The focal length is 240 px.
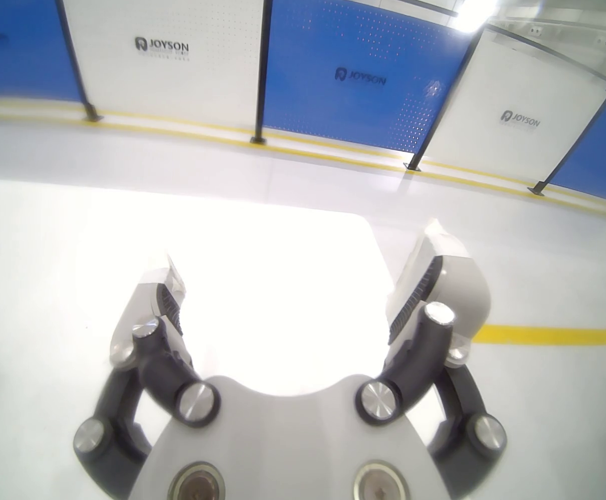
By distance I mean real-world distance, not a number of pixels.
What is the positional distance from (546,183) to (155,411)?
352.9cm

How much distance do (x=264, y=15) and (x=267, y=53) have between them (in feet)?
0.712

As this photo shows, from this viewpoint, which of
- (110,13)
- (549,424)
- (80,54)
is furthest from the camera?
(80,54)

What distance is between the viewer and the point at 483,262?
4.933 feet

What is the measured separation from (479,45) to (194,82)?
6.989 ft

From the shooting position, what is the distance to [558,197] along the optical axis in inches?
95.31

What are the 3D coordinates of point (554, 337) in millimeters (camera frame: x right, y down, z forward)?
(1280, 449, 1171)

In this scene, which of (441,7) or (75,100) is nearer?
(441,7)

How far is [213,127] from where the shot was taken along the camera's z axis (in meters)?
2.013

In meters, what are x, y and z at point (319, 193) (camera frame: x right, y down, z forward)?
(0.114, -0.395, 1.673)

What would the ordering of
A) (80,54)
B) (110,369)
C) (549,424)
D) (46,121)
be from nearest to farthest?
(110,369), (549,424), (80,54), (46,121)

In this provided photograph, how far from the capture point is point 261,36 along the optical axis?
154.3cm

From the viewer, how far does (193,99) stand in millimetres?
1840

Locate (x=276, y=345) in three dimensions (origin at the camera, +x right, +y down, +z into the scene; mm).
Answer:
(-30, 112, 286)

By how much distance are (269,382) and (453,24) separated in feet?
7.705

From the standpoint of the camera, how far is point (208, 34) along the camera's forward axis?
152.5 cm

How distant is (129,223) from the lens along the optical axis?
1.209 feet

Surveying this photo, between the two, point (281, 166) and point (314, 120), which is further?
point (314, 120)

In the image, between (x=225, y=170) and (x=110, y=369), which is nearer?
(x=110, y=369)

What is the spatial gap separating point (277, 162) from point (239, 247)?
1638mm

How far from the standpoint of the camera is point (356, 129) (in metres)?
2.029

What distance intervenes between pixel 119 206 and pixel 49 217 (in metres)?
0.100

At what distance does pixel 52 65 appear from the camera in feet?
5.130
